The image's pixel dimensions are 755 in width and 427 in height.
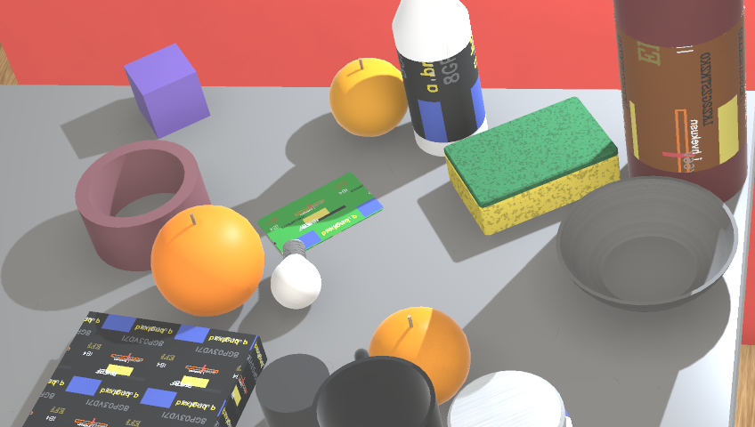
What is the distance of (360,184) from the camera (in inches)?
49.54

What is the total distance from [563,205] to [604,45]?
0.524 m

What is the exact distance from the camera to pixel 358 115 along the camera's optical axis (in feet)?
4.137

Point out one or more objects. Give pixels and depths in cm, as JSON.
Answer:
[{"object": "bulb", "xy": [295, 277], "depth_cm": 115.0}, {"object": "cylinder", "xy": [290, 390], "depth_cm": 106.4}]

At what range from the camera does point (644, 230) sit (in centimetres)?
116.1

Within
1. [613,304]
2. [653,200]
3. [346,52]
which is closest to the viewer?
[613,304]

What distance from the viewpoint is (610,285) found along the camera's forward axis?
1133mm

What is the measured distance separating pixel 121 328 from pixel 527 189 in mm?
311

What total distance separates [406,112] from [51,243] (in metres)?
0.304

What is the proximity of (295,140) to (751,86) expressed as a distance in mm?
595

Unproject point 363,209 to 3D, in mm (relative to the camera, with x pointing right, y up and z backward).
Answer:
(-11, 3, -1237)

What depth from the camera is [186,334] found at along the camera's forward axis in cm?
113.9

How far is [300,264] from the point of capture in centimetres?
115.7

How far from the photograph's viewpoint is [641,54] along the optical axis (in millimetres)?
1089

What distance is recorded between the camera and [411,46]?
1194 mm

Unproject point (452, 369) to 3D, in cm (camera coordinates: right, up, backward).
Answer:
(4.9, -10.2, -105.2)

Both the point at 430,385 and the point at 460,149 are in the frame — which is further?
the point at 460,149

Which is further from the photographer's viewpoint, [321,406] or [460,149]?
[460,149]
